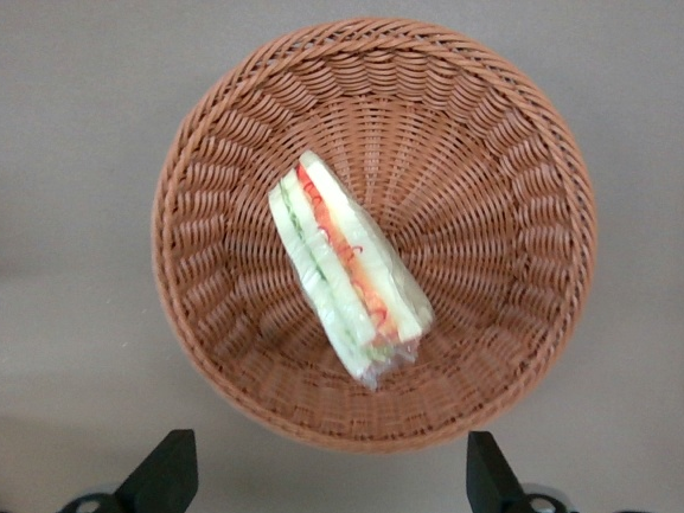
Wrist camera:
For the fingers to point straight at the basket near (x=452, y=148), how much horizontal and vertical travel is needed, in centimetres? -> 7.1 cm right; 12.4 cm up
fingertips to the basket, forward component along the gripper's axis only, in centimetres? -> 18.1 cm
